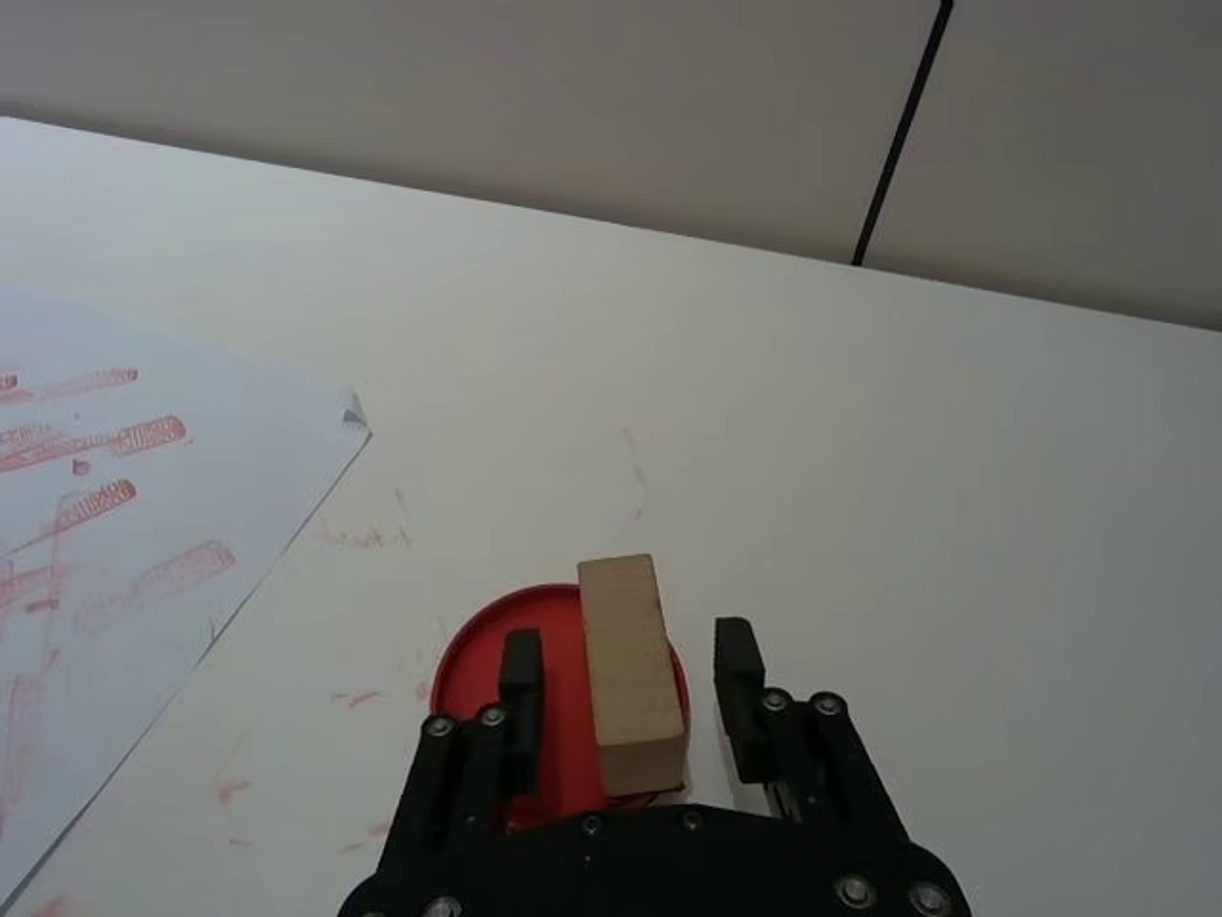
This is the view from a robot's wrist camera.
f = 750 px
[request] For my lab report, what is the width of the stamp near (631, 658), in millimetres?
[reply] 19 millimetres
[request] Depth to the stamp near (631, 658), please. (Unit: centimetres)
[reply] 16.1 centimetres
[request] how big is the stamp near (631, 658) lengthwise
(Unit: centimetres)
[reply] 5.0 centimetres
